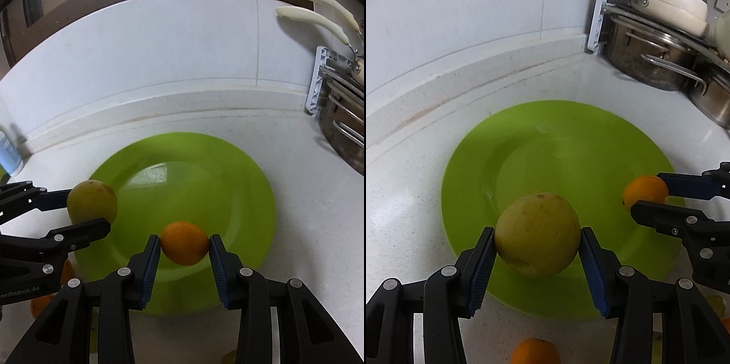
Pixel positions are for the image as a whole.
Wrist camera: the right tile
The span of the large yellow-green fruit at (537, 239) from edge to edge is 45 millimeters.
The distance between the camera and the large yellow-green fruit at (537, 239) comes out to 95 millimeters.
